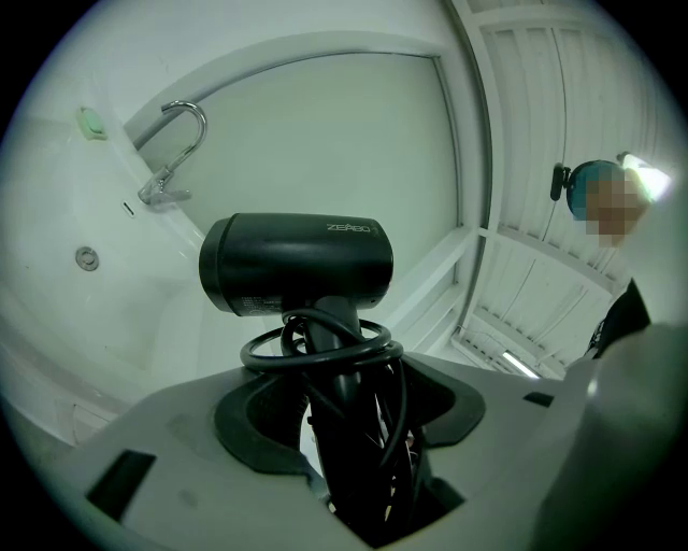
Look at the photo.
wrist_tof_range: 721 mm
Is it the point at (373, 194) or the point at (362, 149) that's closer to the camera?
The point at (362, 149)
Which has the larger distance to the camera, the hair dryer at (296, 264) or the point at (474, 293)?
The point at (474, 293)
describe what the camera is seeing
A black hair dryer with its cord wrapped around the handle is held in front of a white sink with a chrome faucet, and a person with a blurred face is off to the right.
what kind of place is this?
A white washroom-style sink area
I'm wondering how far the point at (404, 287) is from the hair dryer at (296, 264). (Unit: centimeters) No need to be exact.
Roughly 125cm
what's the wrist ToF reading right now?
The wrist ToF sensor reads 721 mm.
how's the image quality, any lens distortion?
Strong fisheye distortion with dark corners
